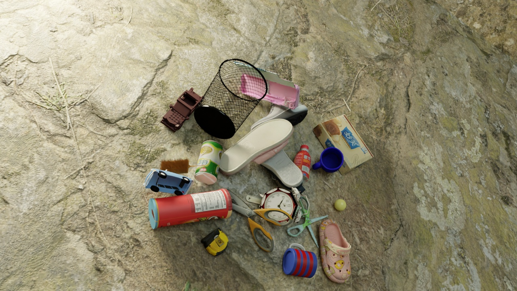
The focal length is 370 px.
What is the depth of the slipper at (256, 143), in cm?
118.6
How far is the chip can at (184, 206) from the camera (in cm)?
102.1
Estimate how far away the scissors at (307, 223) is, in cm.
119.4
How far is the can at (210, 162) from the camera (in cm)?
112.5
